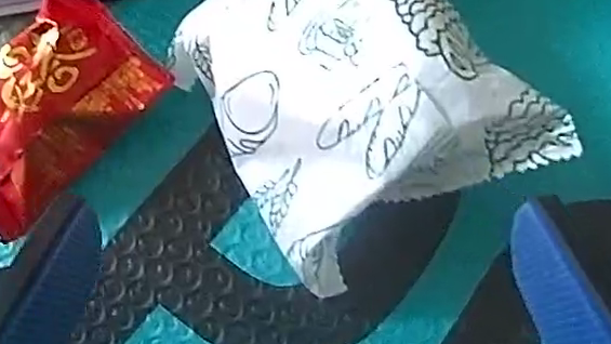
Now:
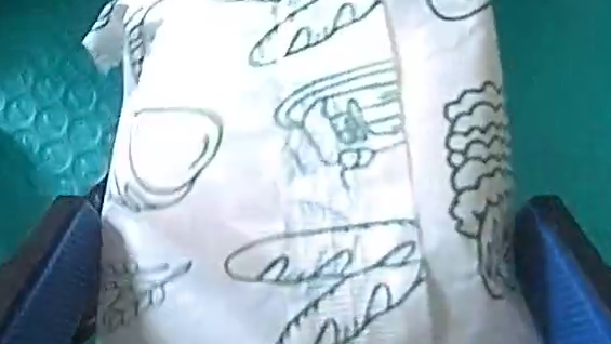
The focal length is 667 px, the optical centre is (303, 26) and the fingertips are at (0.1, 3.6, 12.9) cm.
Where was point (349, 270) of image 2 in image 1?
[381, 106]
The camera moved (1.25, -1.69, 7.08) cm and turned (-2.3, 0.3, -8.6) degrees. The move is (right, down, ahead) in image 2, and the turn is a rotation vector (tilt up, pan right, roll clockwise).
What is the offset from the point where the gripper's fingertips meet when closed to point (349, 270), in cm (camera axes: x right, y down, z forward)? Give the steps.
Match in image 1: (381, 106)
Lens distortion: small
Without the rotation = (381, 106) rotated by (2.3, -0.3, 8.6) degrees = (366, 89)
Shift in y = 89 − 270 = -181 px
Pixels from centre = 89 − 26 = 63 px
Depth = (focal length × move down − pixels from centre × move ahead) ÷ shift = (667 × (-1.69) − 63 × 7.08) ÷ (-181) = (-1127.23 − 446.04) ÷ (-181) = -1573.27 ÷ (-181) = 8.7 cm
Right of the camera ≈ 0.6 cm
Down from the camera ≈ 3.4 cm
Offset = (right, down, depth) − fingertips = (0.6, 3.4, 8.7) − (0.1, 3.6, 12.9) = (0.5, -0.2, -4.2) cm
Would the fingertips close on that exact spot? maybe
